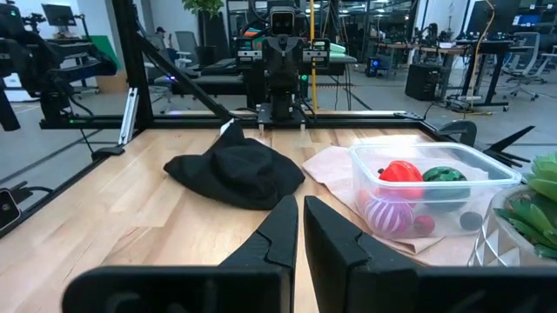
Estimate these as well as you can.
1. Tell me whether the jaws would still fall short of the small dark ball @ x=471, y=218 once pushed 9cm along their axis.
Yes.
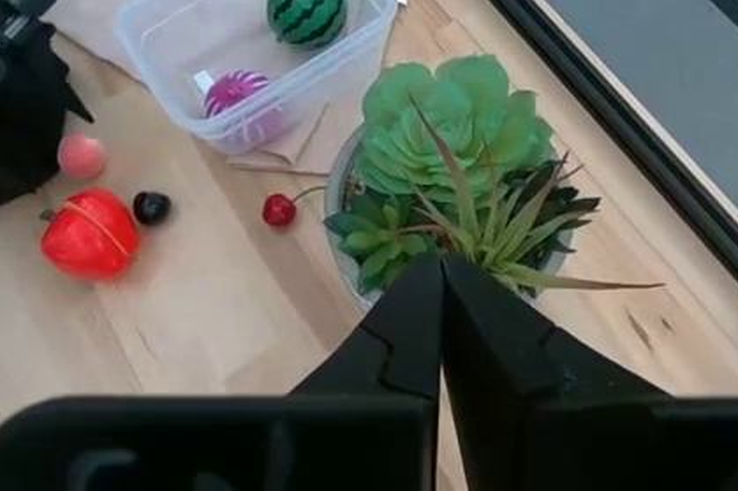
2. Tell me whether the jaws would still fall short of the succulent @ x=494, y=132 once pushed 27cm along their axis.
No.
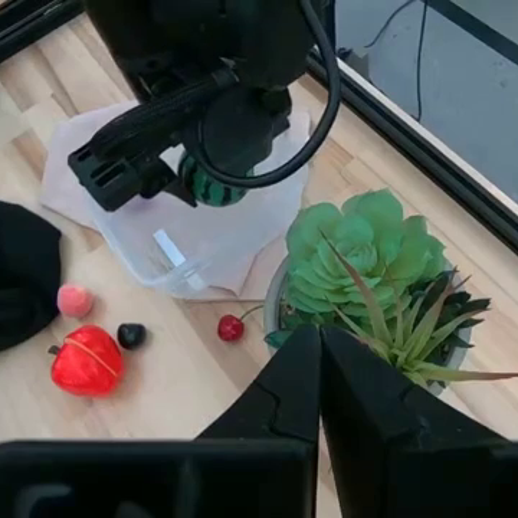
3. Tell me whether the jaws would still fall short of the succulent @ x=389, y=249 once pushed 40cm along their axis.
No.
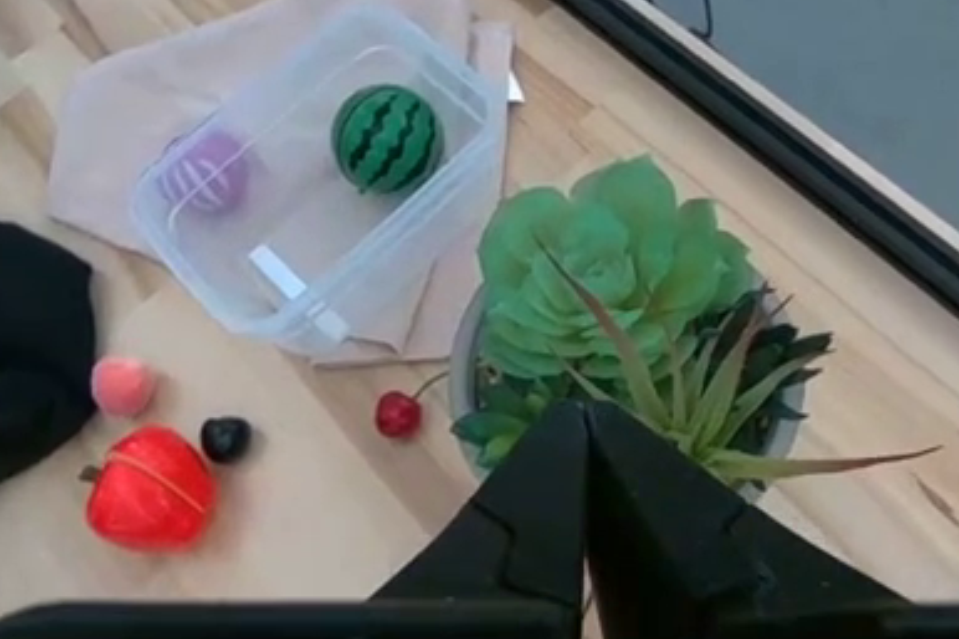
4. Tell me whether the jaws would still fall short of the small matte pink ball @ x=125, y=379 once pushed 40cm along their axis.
No.
